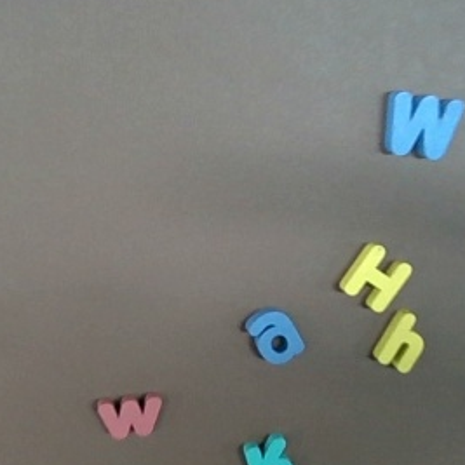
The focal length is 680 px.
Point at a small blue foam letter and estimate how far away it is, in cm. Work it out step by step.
Location: (422, 122)
Opposite edges: (418, 153), (427, 96)
Span in the image = √((427 - 418)² + (153 - 96)²) = 58 px
Physical span ≈ 2.9 cm
Depth = focal length × physical span / span in the image = 680 × 2.9 / 58 = 34.0 cm
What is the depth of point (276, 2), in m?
0.324
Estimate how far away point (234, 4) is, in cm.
32.2
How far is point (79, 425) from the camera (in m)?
0.392
